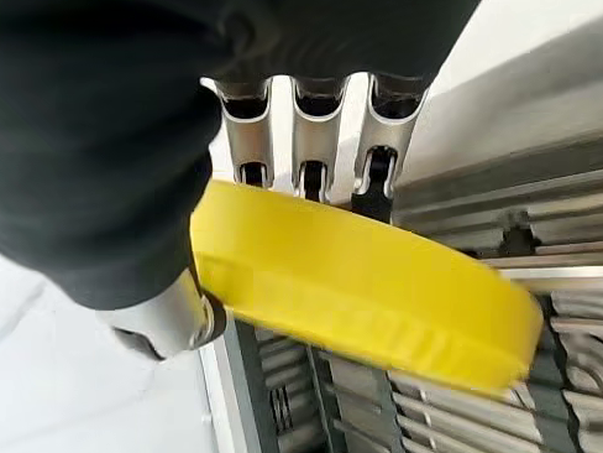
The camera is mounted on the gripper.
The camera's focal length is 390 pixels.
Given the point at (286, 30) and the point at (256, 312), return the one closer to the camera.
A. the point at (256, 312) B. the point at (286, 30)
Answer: B
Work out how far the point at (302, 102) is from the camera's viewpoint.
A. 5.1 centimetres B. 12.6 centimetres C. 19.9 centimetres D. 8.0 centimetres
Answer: B
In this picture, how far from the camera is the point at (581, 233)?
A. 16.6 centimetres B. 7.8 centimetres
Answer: A
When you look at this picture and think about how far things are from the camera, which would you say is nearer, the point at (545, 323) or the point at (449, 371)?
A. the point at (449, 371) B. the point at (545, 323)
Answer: A
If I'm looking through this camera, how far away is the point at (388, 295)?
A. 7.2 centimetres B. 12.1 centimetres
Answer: B
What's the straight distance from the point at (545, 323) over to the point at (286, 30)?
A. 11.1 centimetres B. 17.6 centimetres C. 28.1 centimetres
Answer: B
